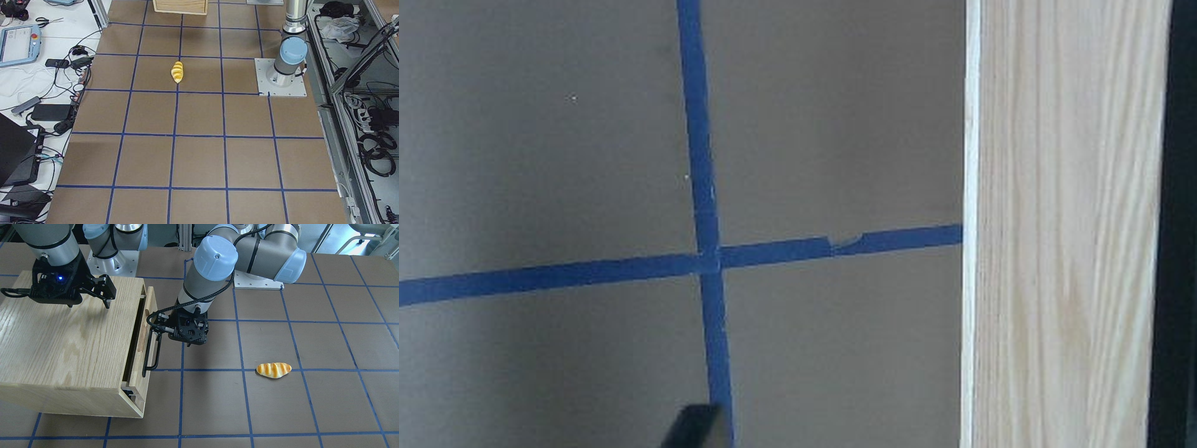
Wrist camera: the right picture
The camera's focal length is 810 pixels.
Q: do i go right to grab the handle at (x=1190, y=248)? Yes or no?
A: yes
